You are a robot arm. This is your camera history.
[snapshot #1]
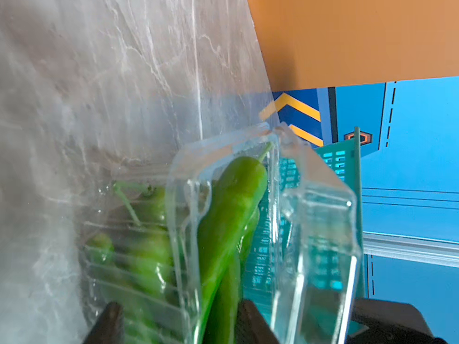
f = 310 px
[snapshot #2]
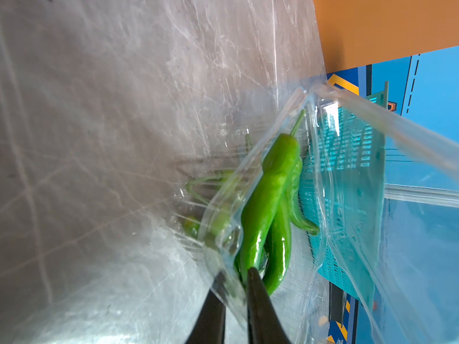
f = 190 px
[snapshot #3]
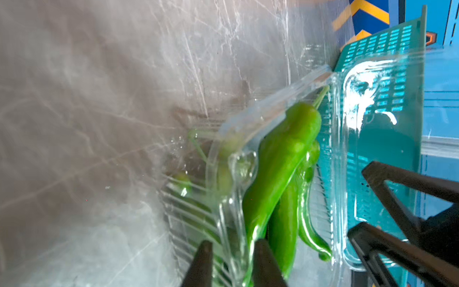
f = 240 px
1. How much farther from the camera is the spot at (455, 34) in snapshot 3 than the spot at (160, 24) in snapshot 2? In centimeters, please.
31.1 cm
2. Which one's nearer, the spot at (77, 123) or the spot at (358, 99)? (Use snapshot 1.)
The spot at (77, 123)
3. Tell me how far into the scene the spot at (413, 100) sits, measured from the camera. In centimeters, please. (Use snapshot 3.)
23.1 cm
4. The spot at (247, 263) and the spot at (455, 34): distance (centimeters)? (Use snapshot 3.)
56.5 cm
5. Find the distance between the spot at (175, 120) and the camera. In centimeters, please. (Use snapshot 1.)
19.8 cm
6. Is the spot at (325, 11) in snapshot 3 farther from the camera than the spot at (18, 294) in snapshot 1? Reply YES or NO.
YES
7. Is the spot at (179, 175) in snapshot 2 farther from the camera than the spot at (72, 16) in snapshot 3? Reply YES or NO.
YES
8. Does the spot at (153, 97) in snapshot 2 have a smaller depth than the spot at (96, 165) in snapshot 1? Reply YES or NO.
YES
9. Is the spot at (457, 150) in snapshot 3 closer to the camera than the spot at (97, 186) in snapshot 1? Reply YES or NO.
NO
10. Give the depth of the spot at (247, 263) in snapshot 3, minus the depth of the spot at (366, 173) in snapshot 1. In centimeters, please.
-54.7 cm
